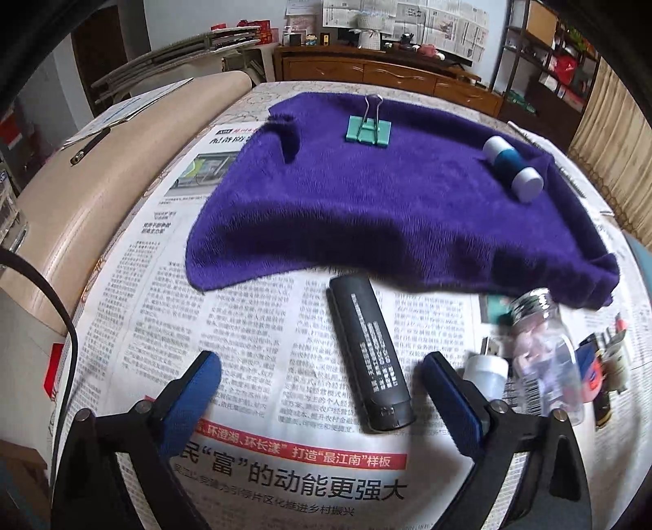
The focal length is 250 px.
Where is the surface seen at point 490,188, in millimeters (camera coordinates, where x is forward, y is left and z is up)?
(186, -159, 90)

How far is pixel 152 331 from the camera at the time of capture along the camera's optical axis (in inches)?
4.68

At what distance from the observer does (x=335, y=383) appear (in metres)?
0.109

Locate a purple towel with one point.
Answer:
(387, 203)

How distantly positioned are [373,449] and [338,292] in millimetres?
77

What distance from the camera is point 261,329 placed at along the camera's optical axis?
12.2cm

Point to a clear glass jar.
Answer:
[544, 354]

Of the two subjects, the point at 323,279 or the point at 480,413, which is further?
the point at 323,279

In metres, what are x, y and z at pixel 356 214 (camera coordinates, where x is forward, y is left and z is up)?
(0.113, -0.016, 0.032)

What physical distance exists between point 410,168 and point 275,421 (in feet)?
0.688

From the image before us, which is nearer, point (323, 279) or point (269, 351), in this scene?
point (269, 351)

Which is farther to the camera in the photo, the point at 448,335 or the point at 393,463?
the point at 448,335

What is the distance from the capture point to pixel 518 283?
0.396 ft

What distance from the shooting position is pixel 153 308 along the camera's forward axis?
0.126m

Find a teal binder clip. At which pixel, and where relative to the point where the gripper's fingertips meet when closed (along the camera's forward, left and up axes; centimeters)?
(367, 128), offset (7.4, -4.4, 18.3)

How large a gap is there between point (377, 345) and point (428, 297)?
0.156 feet

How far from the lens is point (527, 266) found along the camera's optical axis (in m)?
0.111

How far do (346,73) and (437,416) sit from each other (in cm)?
207.1

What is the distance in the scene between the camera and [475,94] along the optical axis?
4.141 feet

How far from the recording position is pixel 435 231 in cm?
11.0
